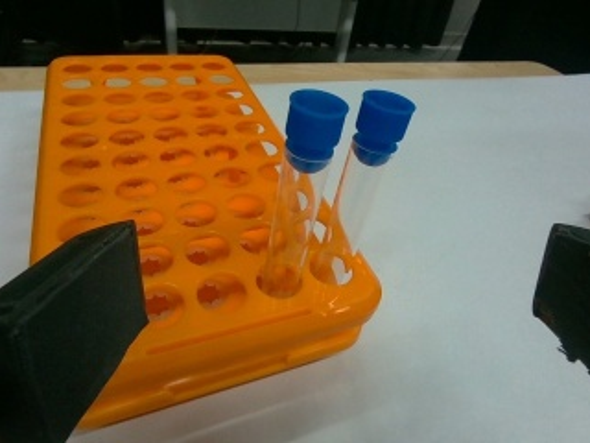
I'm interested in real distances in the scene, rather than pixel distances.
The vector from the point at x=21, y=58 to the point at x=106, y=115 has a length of 74 inches.
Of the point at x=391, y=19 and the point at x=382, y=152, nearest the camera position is the point at x=382, y=152.
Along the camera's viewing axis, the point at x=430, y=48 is 99 inches out.
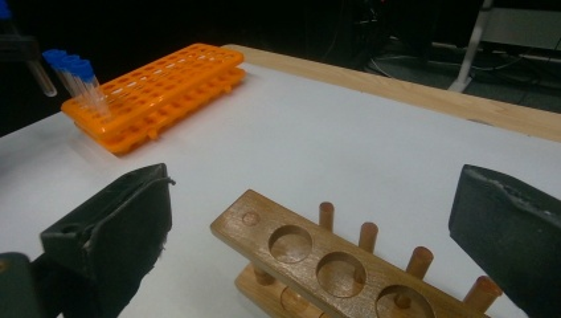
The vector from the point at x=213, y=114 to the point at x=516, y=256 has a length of 15 inches.
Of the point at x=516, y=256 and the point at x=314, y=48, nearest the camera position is the point at x=516, y=256.
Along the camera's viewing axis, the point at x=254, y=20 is 61 inches out.
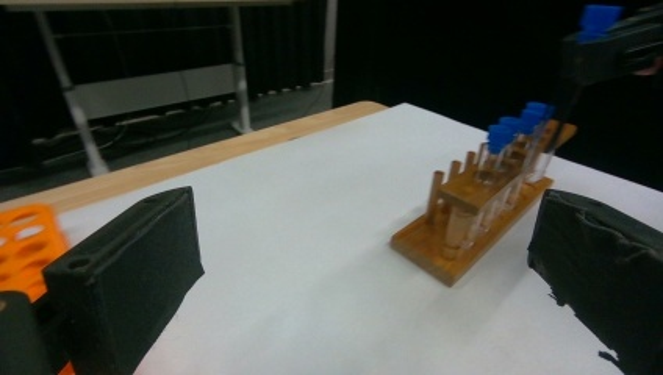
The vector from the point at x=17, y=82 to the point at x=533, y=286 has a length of 83 inches.
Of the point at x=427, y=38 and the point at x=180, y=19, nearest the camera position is the point at x=427, y=38.
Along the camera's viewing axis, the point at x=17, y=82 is 61 inches out.
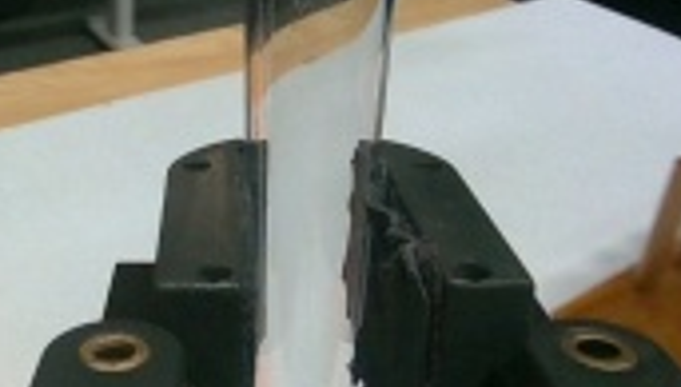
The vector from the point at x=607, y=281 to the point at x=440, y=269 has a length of 12 inches.
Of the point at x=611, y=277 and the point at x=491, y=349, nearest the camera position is the point at x=491, y=349.
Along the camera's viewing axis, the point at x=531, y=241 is 16 inches out.
